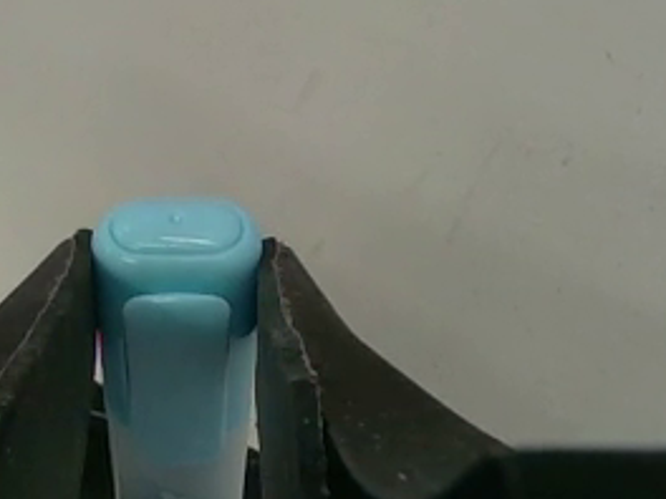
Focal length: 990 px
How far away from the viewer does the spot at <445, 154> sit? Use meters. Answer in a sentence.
The spot at <445, 154> is at a depth of 0.471 m.

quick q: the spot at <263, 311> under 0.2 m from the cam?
Yes

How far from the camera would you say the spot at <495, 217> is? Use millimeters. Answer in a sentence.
The spot at <495, 217> has a depth from the camera of 451 mm.

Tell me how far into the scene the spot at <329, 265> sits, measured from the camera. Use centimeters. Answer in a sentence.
Relative to the camera, the spot at <329, 265> sits at a depth of 46.5 cm.

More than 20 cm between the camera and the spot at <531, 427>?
Yes

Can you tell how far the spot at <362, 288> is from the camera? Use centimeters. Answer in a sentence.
The distance from the camera to the spot at <362, 288> is 45.5 cm.

